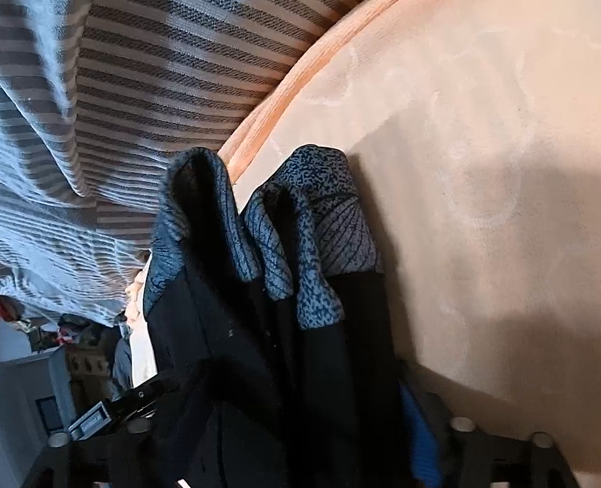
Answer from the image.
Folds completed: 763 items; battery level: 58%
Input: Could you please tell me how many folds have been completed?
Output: 763 items have been folded so far.
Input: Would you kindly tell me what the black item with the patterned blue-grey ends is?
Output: It appears to be a piece of clothing, most likely a pair of pants.
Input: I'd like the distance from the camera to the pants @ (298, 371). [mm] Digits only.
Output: 96
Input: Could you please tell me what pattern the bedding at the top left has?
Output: It has a pattern of stripes.
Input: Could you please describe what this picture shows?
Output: A dark garment with patterned blue-grey ends lies on a pale peach-coloured surface beside rumpled grey bedding, with parts of a gripper visible along the bottom edge.
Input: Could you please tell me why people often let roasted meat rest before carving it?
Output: Resting lets the juices settle back through the meat, so that less runs out when it is cut.
